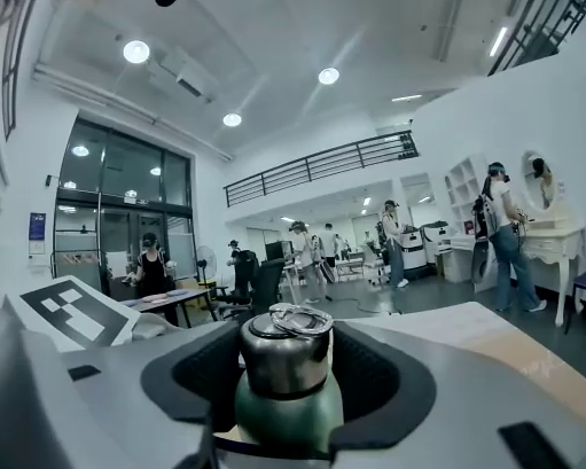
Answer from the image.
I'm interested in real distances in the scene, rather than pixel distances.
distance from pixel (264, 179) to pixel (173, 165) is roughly 2.87 metres
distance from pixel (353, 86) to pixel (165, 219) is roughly 6.45 metres
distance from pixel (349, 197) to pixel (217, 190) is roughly 4.39 metres
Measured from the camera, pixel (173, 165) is 4.39 metres away.
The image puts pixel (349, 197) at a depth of 5.10 metres.
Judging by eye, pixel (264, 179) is 5.37 metres from the camera.
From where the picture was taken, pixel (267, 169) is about 5.40 metres away.
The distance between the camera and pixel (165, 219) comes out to 3.88 metres.
